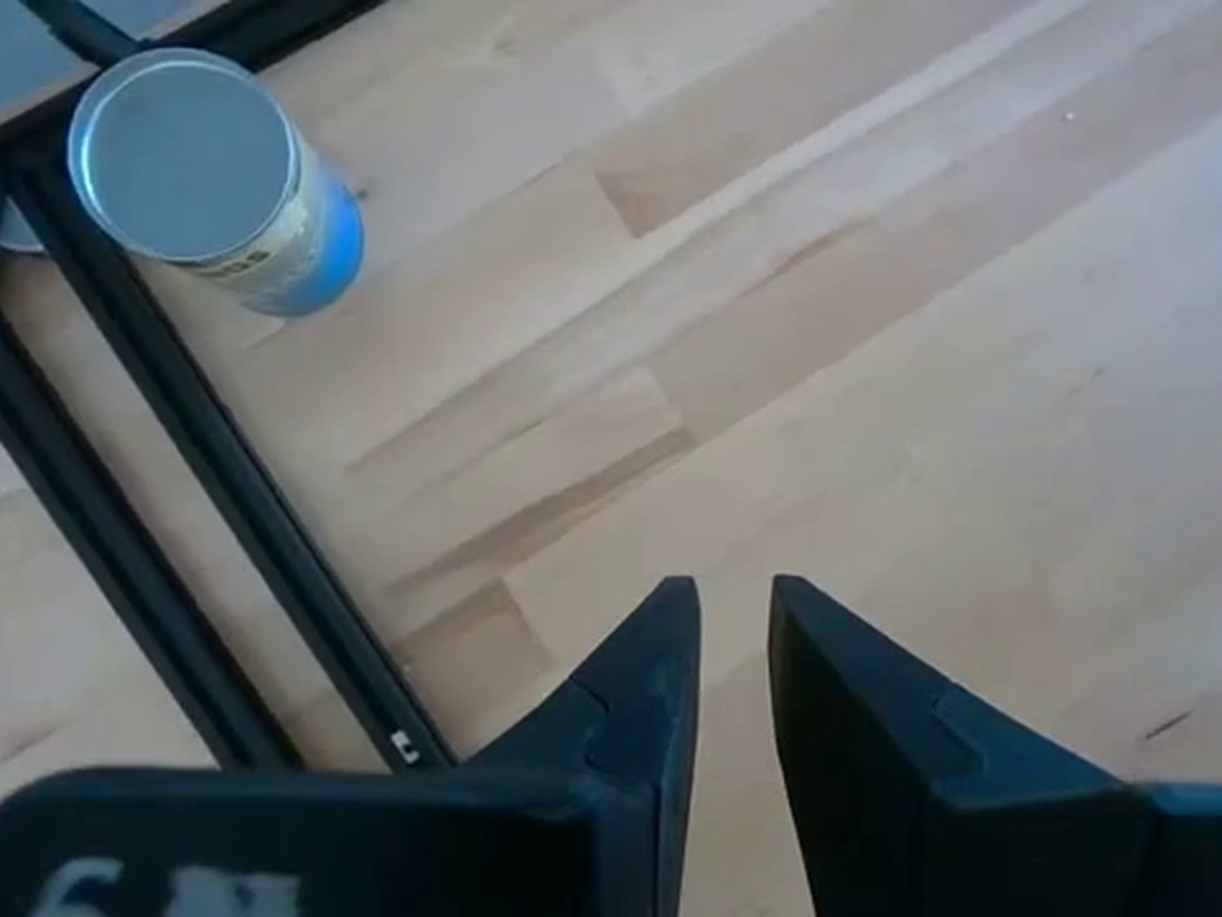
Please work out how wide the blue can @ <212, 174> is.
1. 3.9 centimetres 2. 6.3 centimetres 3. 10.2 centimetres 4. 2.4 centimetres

2

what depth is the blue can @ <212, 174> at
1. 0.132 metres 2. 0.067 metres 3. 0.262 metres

3

